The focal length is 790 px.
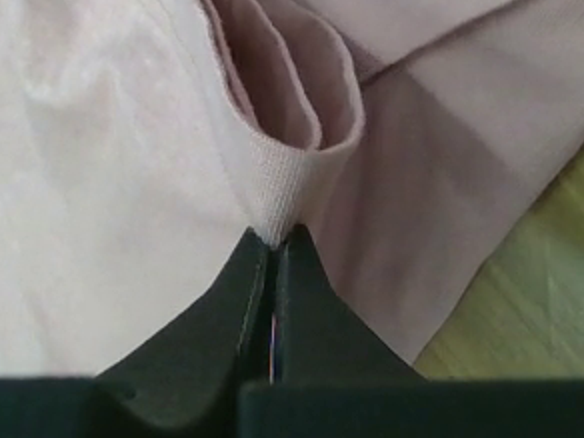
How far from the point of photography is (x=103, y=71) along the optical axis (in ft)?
0.741

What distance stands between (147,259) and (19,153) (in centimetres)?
6.5

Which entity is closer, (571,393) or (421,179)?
(571,393)

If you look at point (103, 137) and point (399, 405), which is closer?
point (399, 405)

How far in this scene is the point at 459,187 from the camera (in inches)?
7.20

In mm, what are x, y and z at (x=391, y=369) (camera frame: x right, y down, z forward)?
(10, 16, 84)

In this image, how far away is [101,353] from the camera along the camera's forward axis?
273 millimetres

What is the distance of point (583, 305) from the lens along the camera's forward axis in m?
0.174

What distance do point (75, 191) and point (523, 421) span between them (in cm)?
23.6

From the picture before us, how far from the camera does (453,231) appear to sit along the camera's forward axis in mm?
187

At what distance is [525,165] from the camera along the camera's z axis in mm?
172

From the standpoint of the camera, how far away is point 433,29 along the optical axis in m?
0.175

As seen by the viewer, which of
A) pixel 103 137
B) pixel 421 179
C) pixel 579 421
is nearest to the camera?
pixel 579 421

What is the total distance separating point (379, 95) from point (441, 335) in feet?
0.202

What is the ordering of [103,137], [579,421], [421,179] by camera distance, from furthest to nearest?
[103,137], [421,179], [579,421]

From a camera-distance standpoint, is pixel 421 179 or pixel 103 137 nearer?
pixel 421 179

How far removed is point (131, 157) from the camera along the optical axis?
0.752ft

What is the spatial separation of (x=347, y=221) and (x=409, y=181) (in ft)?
0.062

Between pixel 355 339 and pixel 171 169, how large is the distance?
0.135 m

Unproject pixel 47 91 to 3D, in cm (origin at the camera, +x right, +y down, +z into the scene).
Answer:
(-7.7, -4.0, 24.5)

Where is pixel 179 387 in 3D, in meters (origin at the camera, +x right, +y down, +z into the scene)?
(-0.011, 0.016, 0.079)

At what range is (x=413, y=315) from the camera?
20.0 cm
